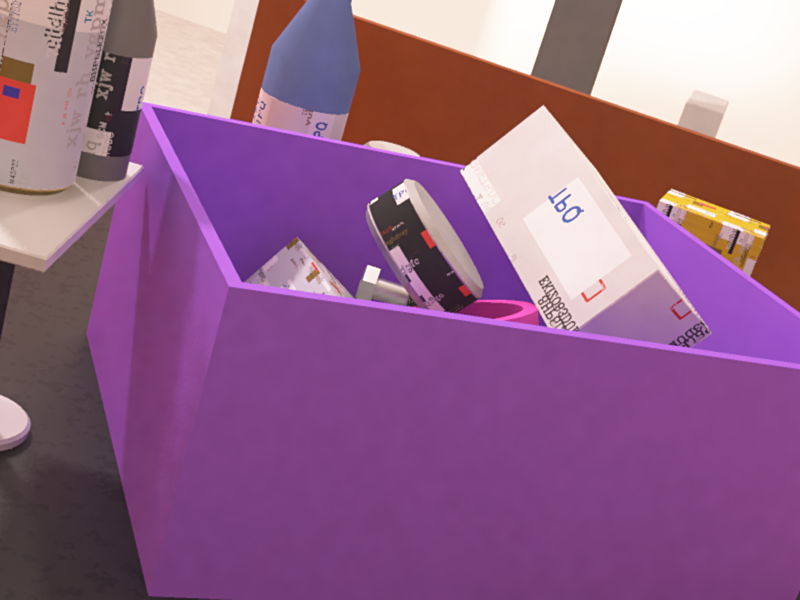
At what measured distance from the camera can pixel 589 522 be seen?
708mm

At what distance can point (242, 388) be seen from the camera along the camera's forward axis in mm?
603

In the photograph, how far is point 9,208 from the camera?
0.645 metres

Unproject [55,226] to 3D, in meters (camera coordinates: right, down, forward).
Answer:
(-0.172, -0.037, 0.640)

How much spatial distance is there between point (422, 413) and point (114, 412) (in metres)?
0.224

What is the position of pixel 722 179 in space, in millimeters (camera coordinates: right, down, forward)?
(361, -135, 1433)

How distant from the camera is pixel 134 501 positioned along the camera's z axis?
2.266ft

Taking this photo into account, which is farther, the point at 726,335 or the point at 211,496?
the point at 726,335

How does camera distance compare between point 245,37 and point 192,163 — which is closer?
point 192,163

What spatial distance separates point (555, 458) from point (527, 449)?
0.062 feet

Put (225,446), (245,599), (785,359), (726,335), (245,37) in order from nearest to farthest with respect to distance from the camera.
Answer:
(225,446) < (245,599) < (785,359) < (726,335) < (245,37)

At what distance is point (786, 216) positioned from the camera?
1.424 metres

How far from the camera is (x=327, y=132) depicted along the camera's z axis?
105.9 cm

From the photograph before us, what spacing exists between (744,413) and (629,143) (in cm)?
78.3

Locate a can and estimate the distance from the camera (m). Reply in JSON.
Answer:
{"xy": [423, 249], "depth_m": 0.735}

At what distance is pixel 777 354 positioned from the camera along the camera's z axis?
0.822 m

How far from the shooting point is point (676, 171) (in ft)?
4.740
